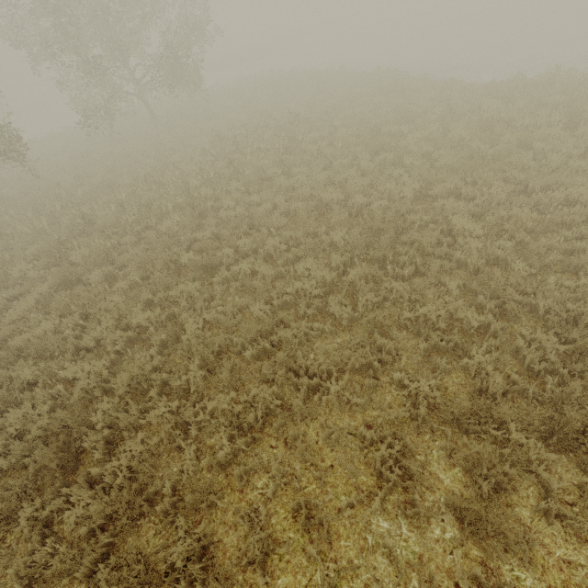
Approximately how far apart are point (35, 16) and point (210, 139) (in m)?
14.0

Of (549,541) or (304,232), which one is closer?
(549,541)

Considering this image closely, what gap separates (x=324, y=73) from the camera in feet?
71.6

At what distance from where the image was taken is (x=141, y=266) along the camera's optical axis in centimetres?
778

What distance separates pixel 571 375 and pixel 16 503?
799cm

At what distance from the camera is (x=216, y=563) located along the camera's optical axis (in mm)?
3506

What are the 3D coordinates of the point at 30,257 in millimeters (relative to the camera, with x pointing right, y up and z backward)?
(-8652, 1193, -9664)

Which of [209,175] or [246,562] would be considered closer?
[246,562]

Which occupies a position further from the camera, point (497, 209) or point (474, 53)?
point (474, 53)

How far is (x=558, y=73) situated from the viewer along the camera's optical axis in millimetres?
12180

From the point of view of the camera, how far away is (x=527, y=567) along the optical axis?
2.95 metres

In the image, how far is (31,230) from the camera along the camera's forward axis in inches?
431

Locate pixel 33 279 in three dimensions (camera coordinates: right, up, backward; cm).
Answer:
(-748, 41, -845)

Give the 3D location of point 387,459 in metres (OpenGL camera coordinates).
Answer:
(1.20, -2.14, -3.80)

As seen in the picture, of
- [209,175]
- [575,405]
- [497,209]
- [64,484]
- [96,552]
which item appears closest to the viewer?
[96,552]

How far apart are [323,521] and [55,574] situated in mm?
3136

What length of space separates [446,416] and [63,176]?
66.7ft

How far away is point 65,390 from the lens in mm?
5844

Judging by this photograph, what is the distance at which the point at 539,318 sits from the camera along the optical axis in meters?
4.89

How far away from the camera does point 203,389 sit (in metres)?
5.18

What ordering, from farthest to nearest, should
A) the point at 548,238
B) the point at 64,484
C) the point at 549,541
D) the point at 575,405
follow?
the point at 548,238
the point at 64,484
the point at 575,405
the point at 549,541

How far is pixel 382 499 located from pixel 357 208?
6781 millimetres
